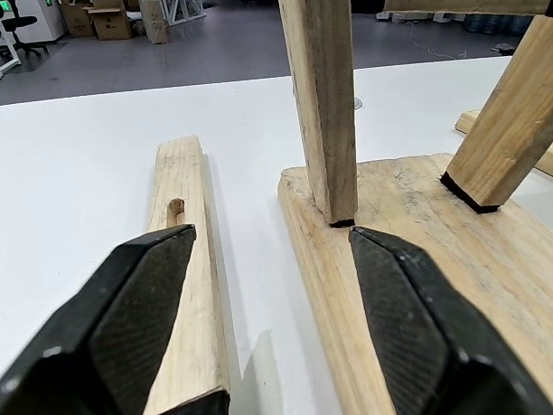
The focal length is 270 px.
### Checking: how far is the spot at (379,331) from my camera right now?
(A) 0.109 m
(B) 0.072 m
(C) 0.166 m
B

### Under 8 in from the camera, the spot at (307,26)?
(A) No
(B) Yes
B

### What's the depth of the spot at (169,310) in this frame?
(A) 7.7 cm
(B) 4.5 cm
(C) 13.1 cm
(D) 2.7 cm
A

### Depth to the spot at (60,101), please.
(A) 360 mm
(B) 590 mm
A

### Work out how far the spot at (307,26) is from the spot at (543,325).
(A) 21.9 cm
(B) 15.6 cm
B

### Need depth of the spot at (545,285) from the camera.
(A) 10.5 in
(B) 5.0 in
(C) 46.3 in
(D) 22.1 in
B

